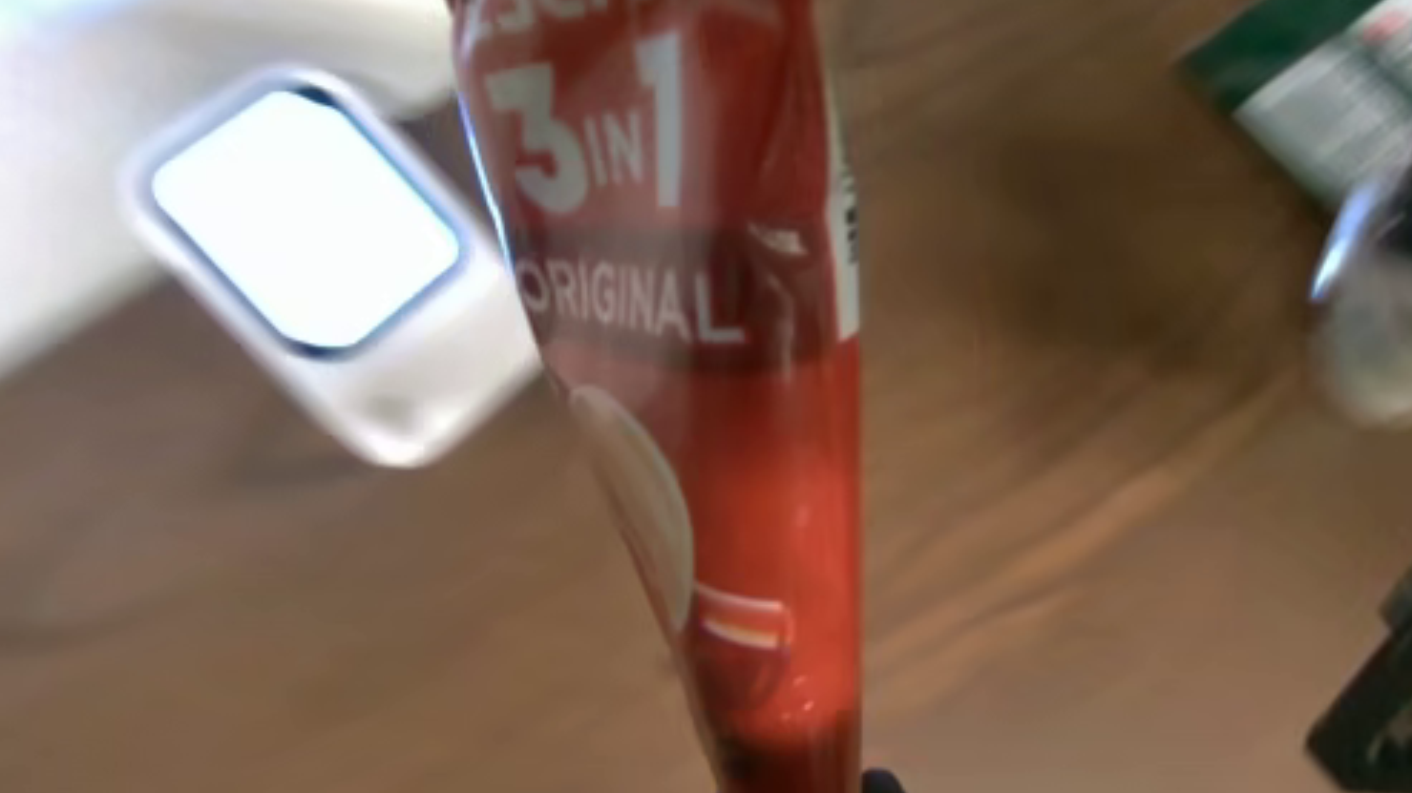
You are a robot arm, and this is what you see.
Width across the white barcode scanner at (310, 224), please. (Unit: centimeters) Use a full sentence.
Measured across, the white barcode scanner at (310, 224) comes to 9 centimeters.
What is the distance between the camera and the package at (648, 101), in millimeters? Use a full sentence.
The range from the camera to the package at (648, 101) is 49 millimeters.
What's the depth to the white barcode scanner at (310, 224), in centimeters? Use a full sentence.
The white barcode scanner at (310, 224) is at a depth of 33 centimeters.
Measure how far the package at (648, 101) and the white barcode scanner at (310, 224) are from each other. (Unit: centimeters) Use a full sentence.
The real-world distance between the package at (648, 101) and the white barcode scanner at (310, 224) is approximately 33 centimeters.
